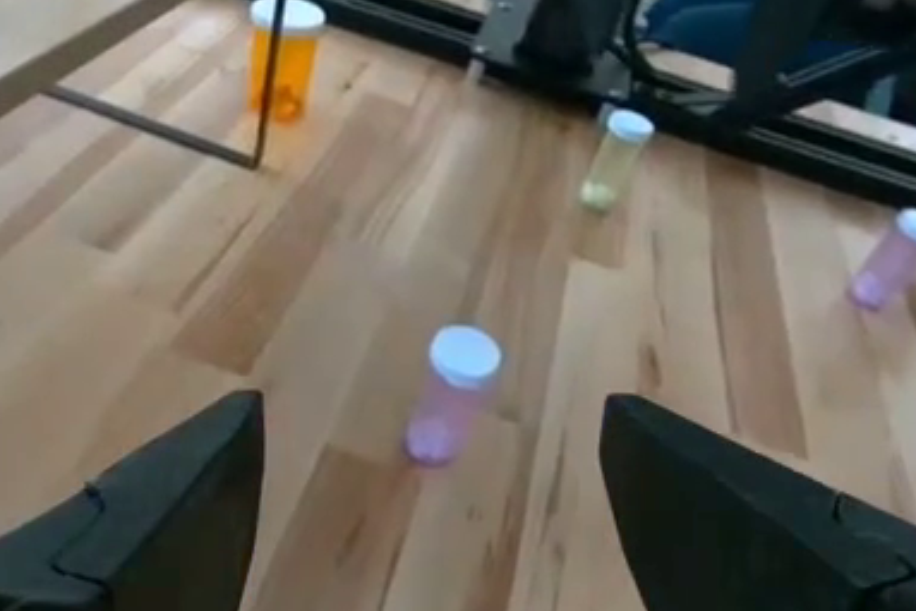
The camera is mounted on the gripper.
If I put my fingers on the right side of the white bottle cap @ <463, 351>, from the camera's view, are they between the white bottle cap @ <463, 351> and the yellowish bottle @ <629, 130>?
Yes.
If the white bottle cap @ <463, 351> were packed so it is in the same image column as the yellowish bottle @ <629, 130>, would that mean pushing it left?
No.
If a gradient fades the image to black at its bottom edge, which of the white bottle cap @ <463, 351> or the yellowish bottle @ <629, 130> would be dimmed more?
The white bottle cap.
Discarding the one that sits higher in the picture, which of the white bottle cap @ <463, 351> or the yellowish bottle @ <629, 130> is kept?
The white bottle cap.
